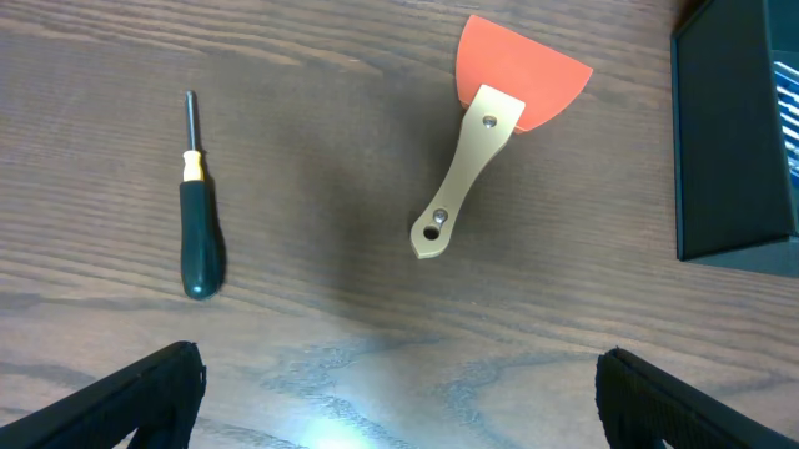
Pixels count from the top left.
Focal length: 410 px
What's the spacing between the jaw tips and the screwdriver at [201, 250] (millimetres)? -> Approximately 199 mm.
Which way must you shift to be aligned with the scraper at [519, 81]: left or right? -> Right, that's it.
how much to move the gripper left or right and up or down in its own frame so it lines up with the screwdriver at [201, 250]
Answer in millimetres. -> You'd move 124 mm to the left and 52 mm down.
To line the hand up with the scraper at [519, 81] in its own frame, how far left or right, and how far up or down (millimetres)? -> The sideways and vertical offset from the gripper's axis to the scraper at [519, 81] is 84 mm to the right and 37 mm up.
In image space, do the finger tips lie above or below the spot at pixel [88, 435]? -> In the 2D image, the finger tips are above the spot at pixel [88, 435].
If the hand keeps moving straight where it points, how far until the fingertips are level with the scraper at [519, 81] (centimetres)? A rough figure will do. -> Something like 23 cm.
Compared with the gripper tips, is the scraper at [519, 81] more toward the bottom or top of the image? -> The scraper at [519, 81] is closer to the top edge than the gripper tips.
